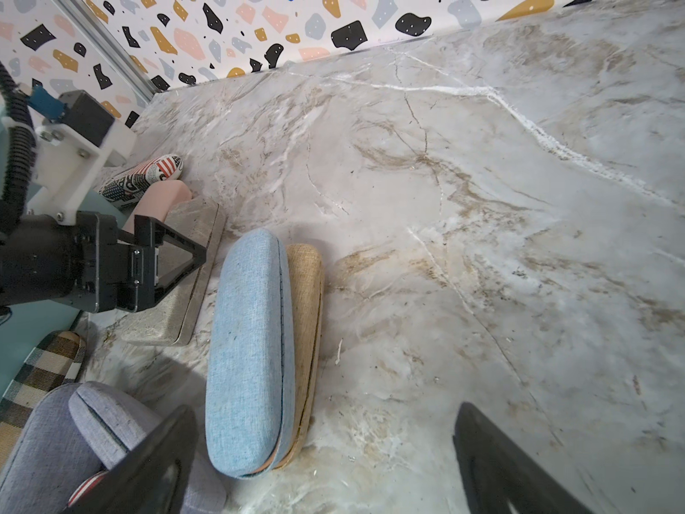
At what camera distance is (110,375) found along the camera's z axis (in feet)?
0.972

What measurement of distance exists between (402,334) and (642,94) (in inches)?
10.51

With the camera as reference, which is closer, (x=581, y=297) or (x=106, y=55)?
(x=581, y=297)

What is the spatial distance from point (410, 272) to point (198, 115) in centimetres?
48.4

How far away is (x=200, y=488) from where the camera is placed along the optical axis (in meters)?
0.174

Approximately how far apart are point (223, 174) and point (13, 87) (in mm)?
242

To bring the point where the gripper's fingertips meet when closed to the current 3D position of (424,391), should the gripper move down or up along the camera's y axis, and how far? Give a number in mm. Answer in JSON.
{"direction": "down", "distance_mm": 35}

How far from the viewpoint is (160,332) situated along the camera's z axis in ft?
0.853

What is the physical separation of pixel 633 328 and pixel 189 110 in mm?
653

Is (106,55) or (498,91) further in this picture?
(106,55)

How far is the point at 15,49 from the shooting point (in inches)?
18.68

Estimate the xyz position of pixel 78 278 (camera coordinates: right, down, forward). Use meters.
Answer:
(-0.183, 0.014, 0.188)

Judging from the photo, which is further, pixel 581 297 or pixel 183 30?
pixel 183 30

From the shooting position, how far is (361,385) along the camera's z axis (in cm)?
21.4

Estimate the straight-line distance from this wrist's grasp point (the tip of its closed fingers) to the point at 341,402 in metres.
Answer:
0.127

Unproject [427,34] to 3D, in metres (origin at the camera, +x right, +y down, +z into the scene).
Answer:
(0.120, -0.295, 0.416)

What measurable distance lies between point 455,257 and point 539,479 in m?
0.180

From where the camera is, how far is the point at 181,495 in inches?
3.29

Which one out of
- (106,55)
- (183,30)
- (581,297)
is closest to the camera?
(581,297)

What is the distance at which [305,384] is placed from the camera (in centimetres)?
20.5

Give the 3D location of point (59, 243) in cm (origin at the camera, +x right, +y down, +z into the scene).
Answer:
(-18.7, -0.9, 17.9)

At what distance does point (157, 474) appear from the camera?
0.072 metres

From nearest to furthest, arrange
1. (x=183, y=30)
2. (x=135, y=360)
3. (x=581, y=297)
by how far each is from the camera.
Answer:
(x=581, y=297) < (x=135, y=360) < (x=183, y=30)

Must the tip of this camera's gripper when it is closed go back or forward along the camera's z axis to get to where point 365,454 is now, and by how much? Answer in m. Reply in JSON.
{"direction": "forward", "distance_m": 0.098}

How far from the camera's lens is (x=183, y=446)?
0.279 ft

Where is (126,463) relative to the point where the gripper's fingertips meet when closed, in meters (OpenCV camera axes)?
(-0.047, -0.004, -0.029)

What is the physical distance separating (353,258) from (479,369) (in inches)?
4.96
